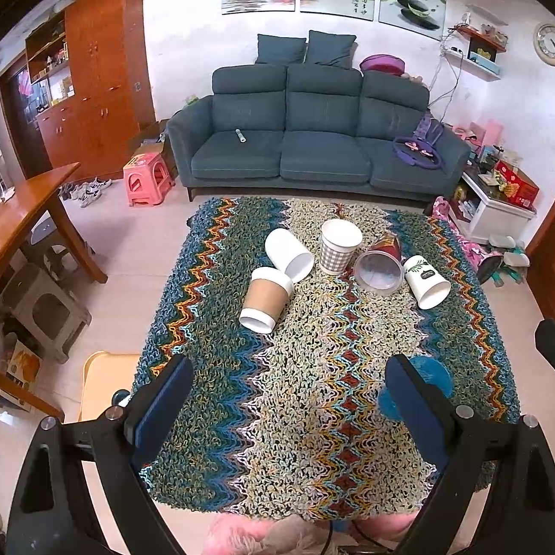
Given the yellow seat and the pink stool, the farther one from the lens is the pink stool.
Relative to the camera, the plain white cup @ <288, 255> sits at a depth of 0.427 metres.
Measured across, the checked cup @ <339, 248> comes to 0.064 metres.
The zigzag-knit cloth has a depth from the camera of 0.311 metres.
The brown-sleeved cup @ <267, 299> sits 0.375 metres from the camera.
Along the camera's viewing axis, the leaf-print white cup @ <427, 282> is 0.403 metres out.
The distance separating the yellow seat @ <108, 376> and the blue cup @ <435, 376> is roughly 0.703 metres.
